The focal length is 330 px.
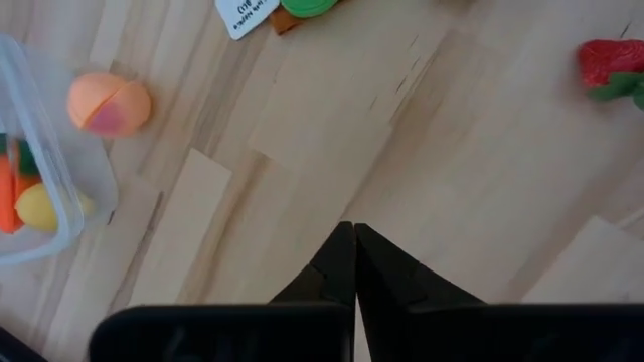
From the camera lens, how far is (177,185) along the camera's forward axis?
11.01 inches

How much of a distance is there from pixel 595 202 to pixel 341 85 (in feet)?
0.60

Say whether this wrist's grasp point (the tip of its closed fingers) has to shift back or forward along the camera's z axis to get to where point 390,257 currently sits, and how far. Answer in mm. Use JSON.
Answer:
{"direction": "back", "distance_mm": 31}

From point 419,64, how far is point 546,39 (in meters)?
0.08

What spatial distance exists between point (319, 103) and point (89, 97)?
168mm

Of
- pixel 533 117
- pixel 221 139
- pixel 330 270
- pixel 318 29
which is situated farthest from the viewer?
pixel 221 139

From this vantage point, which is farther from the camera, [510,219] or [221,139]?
[221,139]

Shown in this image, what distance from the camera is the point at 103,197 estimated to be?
29.3 centimetres

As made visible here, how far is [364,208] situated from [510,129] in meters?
0.11

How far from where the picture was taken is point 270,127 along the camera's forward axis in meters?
0.25

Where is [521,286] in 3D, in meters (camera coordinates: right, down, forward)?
(0.139, 0.072, 0.227)

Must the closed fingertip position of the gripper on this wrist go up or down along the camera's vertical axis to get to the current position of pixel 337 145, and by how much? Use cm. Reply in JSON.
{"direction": "up", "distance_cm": 4.8}

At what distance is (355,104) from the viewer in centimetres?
23.3

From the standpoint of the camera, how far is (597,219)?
0.21m

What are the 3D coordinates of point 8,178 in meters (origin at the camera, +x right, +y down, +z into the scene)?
(-0.277, -0.005, 0.283)

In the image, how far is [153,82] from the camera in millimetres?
268

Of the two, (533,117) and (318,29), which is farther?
(318,29)

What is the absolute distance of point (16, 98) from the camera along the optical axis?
0.707ft

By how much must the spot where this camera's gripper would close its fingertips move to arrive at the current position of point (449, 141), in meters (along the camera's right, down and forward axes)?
(0.075, -0.048, 0.113)

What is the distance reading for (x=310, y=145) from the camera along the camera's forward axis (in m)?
0.25

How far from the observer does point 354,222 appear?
0.815 feet

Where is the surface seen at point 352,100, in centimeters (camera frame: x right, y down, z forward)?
(2.0, -6.0, 23.3)

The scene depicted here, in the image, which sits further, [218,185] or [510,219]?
[218,185]

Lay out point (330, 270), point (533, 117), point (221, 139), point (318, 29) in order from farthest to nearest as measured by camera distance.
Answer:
point (221, 139) > point (318, 29) > point (533, 117) > point (330, 270)

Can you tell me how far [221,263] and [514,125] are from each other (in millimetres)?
250

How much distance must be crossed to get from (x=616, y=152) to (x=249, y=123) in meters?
0.25

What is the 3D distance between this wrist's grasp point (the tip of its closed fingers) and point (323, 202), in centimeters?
14.2
